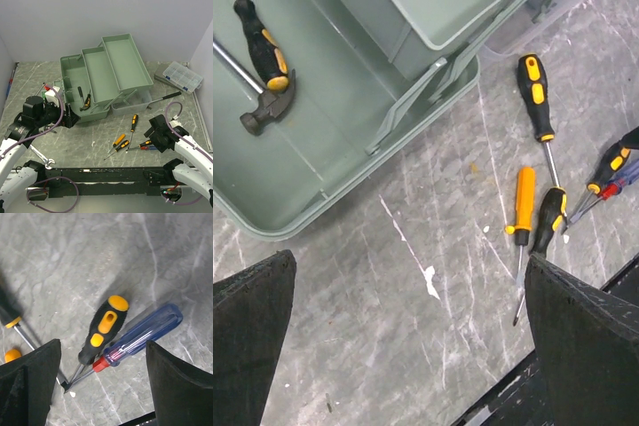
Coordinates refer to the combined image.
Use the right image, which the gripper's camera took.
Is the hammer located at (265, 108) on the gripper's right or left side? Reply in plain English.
To line up with the hammer located at (265, 108), the gripper must shift left.
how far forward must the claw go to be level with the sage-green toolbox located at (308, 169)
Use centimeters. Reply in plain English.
The sage-green toolbox located at (308, 169) lies ahead of the gripper tips, along the gripper axis, by 16.3 centimeters.
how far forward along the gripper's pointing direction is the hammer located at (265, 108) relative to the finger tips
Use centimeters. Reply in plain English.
Looking down the gripper's axis, the fingertips are behind the hammer located at (265, 108) by 18.7 centimeters.
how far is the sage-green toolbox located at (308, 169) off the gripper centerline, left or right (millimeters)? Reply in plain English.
To line the gripper up with the sage-green toolbox located at (308, 169), it needs to move 99 millimeters to the left.
